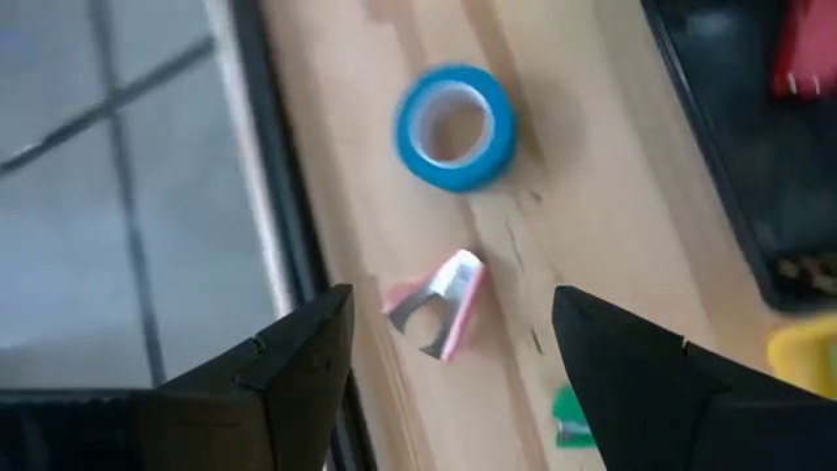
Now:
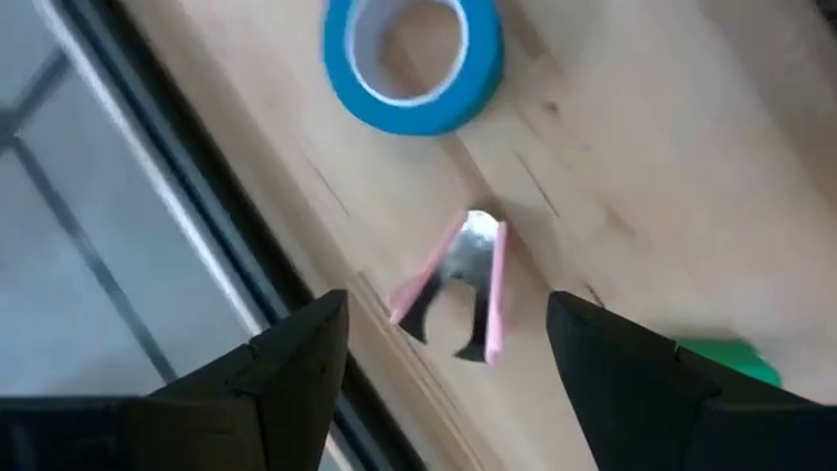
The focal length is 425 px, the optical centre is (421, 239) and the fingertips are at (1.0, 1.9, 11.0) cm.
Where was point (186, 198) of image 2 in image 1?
[268, 192]
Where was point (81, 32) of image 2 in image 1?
[237, 34]
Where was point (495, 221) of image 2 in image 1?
[477, 261]
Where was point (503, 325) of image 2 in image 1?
[461, 337]
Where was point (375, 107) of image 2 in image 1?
[420, 162]
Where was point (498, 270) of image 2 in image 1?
[470, 296]
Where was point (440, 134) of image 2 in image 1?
[457, 192]
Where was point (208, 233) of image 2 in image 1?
[276, 219]
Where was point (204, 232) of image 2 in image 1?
[274, 218]
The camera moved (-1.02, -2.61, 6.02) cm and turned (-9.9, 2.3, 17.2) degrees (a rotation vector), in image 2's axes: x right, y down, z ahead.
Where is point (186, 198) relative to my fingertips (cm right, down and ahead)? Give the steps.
Match in image 1: (268, 192)
Lens distortion: small
Without the rotation = (268, 192) rotated by (9.9, -2.3, -17.2) degrees = (226, 168)
Disparity in x = 226 - 186 = 40 px
Pixels from centre = 226 - 421 = -195 px
Depth = (focal length * move right - pixels from centre * move ahead) / disparity = (425 * (-1.02) - (-195) * 6.02) / 40 = (-433.5 - (-1173.9)) / 40 = 740.4 / 40 = 18.5 cm
Right of the camera = (x - centre x) * depth / focal length = (186 - 421) * 18.5 / 425 = -10.2 cm
Down from the camera = (y - centre y) * depth / focal length = (198 - 239) * 18.5 / 425 = -1.8 cm
From the fingertips = (right, down, depth) - fingertips = (-10.2, -1.8, 18.5) - (1.0, 1.9, 11.0) = (-11.2, -3.7, 7.5) cm
Would the fingertips close on that exact spot? no
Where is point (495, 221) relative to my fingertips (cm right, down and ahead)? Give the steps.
Match in image 1: (477, 261)
Lens distortion: small
Without the rotation = (477, 261) rotated by (9.9, -2.3, -17.2) degrees = (453, 173)
Disparity in y = 173 - 221 = -48 px
Pixels from centre = 173 - 239 = -66 px
Depth = (focal length * move down - pixels from centre * move ahead) / disparity = (425 * (-2.61) - (-66) * 6.02) / (-48) = (-1109.25 - (-397.32)) / (-48) = -711.93 / (-48) = 14.8 cm
Right of the camera = (x - centre x) * depth / focal length = (495 - 421) * 14.8 / 425 = 2.6 cm
Down from the camera = (y - centre y) * depth / focal length = (221 - 239) * 14.8 / 425 = -0.6 cm
From the fingertips = (right, down, depth) - fingertips = (2.6, -0.6, 14.8) - (1.0, 1.9, 11.0) = (1.6, -2.5, 3.8) cm
Would the fingertips close on that exact spot? no
